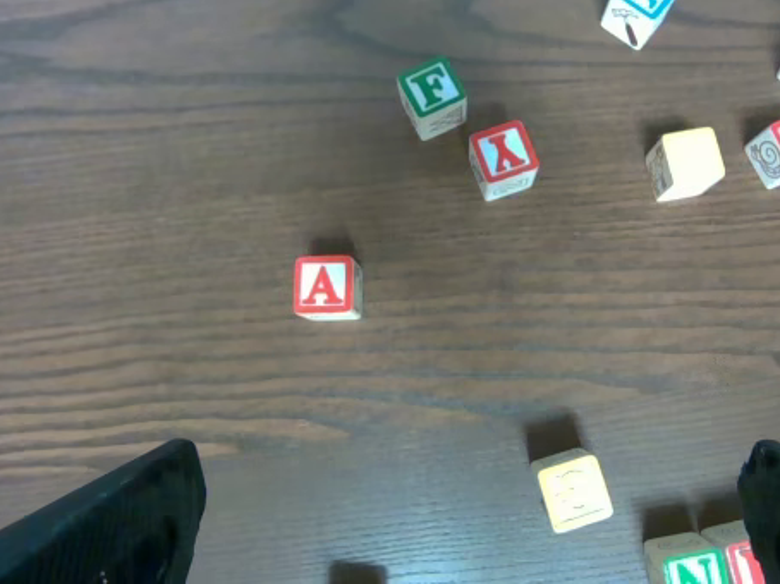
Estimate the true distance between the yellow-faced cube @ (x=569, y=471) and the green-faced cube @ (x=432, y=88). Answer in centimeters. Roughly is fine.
21cm
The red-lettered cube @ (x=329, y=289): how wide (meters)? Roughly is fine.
0.03m
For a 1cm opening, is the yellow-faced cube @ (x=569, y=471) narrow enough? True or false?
false
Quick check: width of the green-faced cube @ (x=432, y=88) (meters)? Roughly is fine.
0.03m
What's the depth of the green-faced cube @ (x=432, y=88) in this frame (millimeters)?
308mm
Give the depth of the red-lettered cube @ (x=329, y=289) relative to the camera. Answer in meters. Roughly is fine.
0.29m
